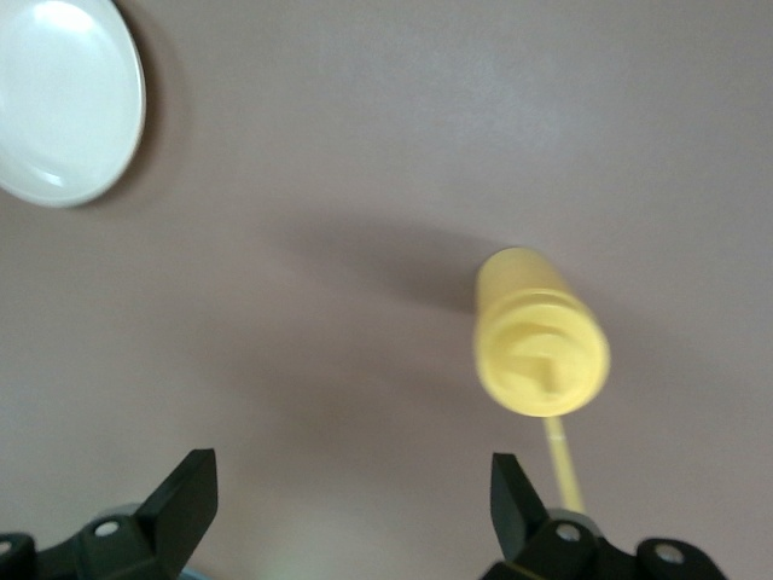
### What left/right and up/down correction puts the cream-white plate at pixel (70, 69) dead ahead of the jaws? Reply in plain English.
Just 26.6cm to the left and 22.5cm up.

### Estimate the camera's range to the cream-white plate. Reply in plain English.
Roughly 40.6cm.

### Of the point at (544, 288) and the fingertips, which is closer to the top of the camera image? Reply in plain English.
The point at (544, 288) is closer to the top edge than the fingertips.

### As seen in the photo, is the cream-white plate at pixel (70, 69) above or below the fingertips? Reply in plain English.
The cream-white plate at pixel (70, 69) appears above the fingertips in the photo.

